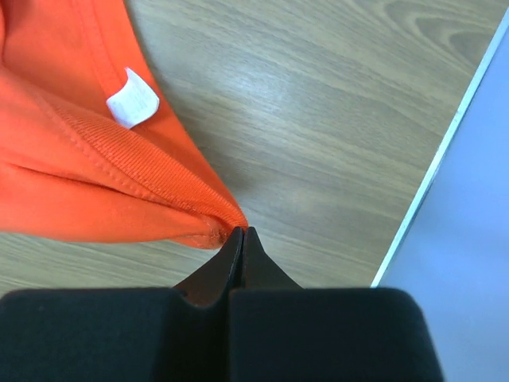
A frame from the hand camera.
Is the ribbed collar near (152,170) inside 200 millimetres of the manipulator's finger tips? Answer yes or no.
Yes.
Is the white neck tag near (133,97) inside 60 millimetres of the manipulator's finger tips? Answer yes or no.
No.
